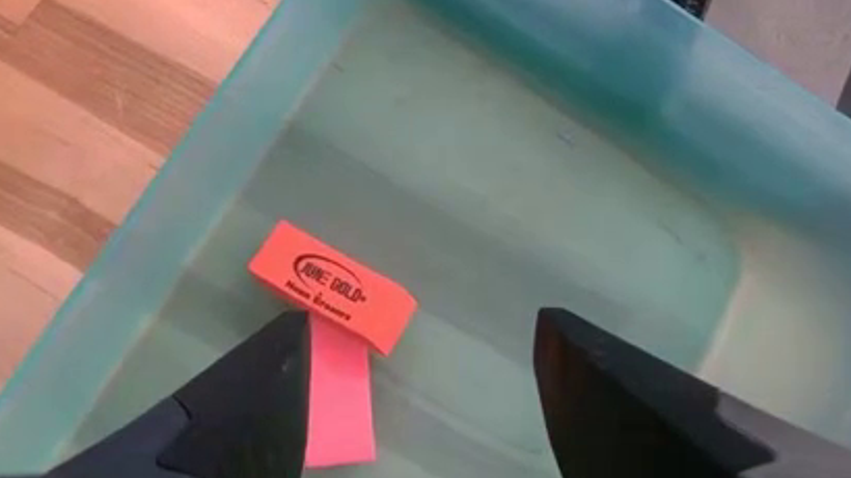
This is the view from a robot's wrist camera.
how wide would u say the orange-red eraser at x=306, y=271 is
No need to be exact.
Looks like 19 millimetres.
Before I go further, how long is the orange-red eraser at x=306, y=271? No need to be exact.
Around 50 millimetres, longest side.
